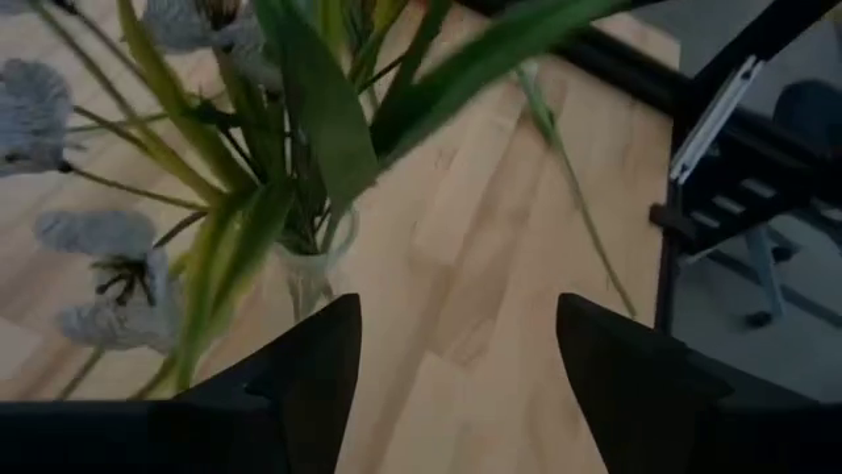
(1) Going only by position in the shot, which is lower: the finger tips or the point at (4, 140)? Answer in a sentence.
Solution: In the shot, the finger tips appear lower than the point at (4, 140).
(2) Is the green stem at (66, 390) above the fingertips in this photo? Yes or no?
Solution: No.
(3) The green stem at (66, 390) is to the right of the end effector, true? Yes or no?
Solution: no
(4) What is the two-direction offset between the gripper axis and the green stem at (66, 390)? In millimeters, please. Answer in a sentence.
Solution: Aligning the claw with the green stem at (66, 390) in the gripper frame takes 234 mm left and 122 mm down.
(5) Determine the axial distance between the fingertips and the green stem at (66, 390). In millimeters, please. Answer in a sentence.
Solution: In the pointing direction, the distance still to close between the jaws and the green stem at (66, 390) is 118 mm.
